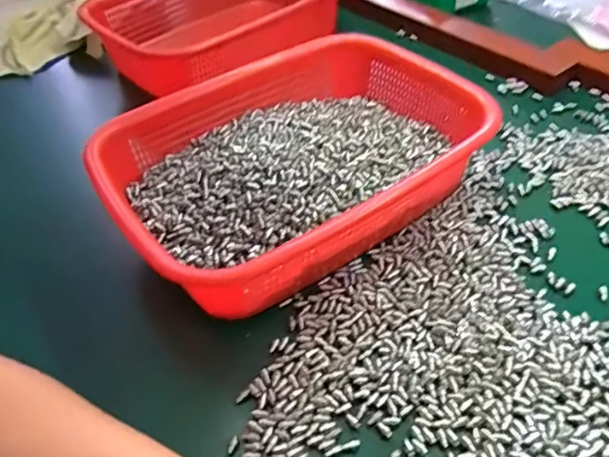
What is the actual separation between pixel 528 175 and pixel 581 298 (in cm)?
13.0

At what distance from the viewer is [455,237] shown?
1.239 feet

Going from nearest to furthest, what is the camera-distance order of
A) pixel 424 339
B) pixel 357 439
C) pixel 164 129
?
pixel 357 439, pixel 424 339, pixel 164 129

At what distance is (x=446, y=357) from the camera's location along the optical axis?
0.311m

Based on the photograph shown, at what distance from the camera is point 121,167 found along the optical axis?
41.2 centimetres

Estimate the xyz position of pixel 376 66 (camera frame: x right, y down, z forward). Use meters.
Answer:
(0.069, -0.156, 0.479)

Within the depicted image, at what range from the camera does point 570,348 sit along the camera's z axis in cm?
31.2

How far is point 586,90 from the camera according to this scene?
1.698 feet

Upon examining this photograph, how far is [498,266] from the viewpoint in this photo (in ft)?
1.189

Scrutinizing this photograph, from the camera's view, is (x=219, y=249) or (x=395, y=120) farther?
(x=395, y=120)

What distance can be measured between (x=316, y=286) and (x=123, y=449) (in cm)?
16.7

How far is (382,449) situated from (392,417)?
0.019 metres

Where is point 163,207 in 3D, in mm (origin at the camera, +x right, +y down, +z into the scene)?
(-106, -16, 378)

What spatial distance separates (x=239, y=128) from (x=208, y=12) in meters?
0.334

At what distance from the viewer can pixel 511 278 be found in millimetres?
353

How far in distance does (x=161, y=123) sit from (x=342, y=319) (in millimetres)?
220

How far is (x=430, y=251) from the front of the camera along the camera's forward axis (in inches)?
14.61

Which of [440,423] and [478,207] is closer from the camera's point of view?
[440,423]

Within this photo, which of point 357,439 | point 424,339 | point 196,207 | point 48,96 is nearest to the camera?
point 357,439

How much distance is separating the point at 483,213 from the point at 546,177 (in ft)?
0.245

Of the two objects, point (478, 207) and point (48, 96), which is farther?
point (48, 96)

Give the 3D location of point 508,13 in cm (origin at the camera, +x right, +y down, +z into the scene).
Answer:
(26.8, -28.3, 65.4)

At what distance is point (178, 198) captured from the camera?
0.383 metres
